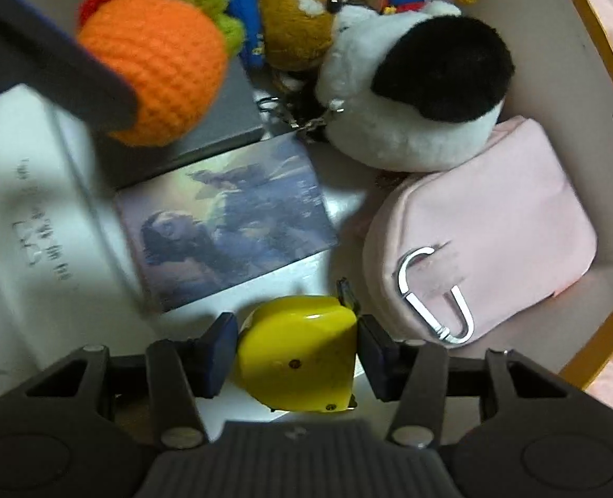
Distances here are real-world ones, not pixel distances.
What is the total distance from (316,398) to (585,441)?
9.2 cm

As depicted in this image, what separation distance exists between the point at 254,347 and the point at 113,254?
8.1 centimetres

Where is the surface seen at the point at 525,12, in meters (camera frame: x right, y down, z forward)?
(0.093, -0.098, 0.123)

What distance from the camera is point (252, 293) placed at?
0.566ft

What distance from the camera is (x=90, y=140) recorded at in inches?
5.94

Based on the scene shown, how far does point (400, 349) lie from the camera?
9.8cm

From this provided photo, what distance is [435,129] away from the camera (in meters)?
0.13

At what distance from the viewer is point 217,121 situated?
145mm

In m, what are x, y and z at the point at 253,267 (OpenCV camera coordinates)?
(-0.022, 0.008, 0.160)

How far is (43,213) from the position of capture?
0.14 metres

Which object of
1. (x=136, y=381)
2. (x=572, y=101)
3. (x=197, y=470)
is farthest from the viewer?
(x=572, y=101)

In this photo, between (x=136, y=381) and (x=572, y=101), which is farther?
(x=572, y=101)

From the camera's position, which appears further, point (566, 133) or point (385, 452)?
point (566, 133)

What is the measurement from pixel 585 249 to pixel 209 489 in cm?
17.8

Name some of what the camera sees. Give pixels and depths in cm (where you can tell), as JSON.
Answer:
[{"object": "yellow tape measure", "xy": [297, 362], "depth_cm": 12.5}, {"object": "black-and-white plush", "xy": [415, 97]}, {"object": "picture card", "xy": [226, 218]}, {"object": "pink pouch", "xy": [488, 239], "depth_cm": 14.0}, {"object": "brown plush", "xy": [299, 8]}, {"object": "white rounded container", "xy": [32, 202], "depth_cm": 14.2}]

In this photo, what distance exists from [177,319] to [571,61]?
20.2 cm

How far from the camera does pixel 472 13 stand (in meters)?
0.14

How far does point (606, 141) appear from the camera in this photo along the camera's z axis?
125 mm
